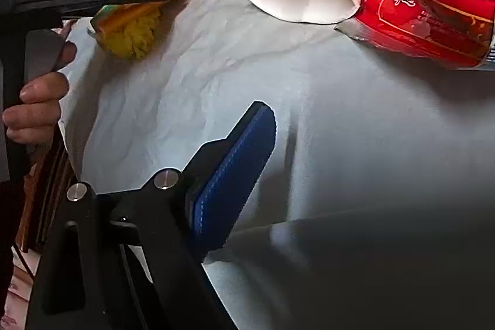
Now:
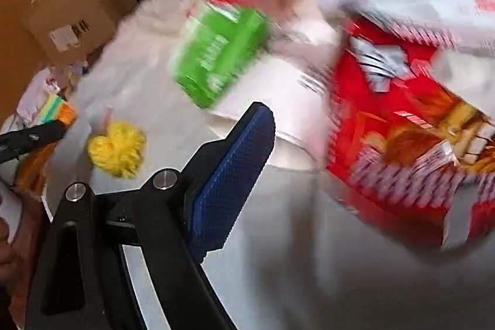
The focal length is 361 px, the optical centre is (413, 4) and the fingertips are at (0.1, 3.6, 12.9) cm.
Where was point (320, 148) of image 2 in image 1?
out of view
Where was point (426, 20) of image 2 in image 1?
out of view
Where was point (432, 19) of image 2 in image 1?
out of view
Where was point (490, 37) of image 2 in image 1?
out of view
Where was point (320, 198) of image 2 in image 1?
[352, 43]
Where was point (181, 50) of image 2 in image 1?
out of view
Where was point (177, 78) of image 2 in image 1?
out of view
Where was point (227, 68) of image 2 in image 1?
out of view
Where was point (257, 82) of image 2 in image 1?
out of view
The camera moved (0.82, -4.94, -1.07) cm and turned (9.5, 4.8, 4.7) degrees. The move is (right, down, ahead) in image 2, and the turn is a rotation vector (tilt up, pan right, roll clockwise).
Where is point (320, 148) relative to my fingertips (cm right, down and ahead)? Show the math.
Match in image 1: out of view, so can't triangulate
Estimated depth ~ 16.0 cm
Right of the camera ~ -4.5 cm
Down from the camera ~ 6.9 cm
Offset = (right, down, depth) - fingertips = (-4.5, 6.9, 16.0) - (0.1, 3.6, 12.9) = (-4.6, 3.3, 3.1) cm
Between the fingers? no
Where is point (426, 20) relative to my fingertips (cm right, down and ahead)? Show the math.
Match in image 1: out of view, so can't triangulate
Estimated depth ~ 20.6 cm
Right of the camera = (x - centre x) * depth / focal length = (426 - 413) * 20.6 / 361 = 0.7 cm
Down from the camera = (y - centre y) * depth / focal length = (20 - 4) * 20.6 / 361 = 0.9 cm
Offset = (right, down, depth) - fingertips = (0.7, 0.9, 20.6) - (0.1, 3.6, 12.9) = (0.6, -2.7, 7.7) cm
Between the fingers? no
